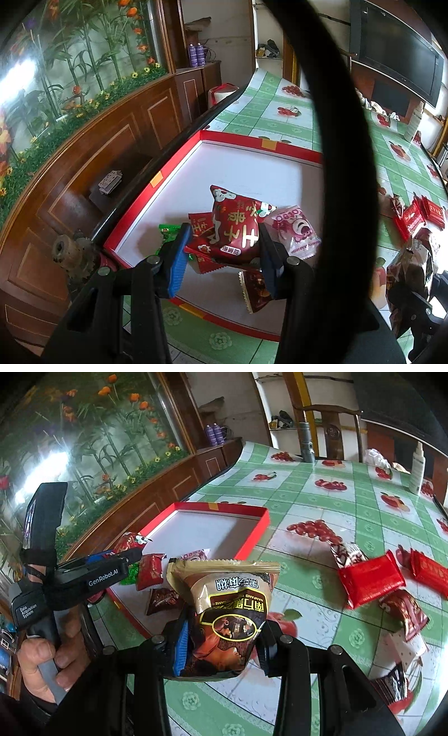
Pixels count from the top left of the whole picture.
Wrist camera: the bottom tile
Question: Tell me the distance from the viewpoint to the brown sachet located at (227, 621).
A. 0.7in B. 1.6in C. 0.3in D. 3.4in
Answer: D.

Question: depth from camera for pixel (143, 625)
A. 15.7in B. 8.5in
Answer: B.

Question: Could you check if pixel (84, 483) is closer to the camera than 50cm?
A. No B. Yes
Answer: A.

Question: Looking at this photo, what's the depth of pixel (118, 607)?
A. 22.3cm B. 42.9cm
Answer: A.

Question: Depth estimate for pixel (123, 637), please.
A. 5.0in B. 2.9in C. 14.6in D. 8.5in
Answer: D.

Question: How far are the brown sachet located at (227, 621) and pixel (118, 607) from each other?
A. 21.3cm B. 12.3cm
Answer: A.

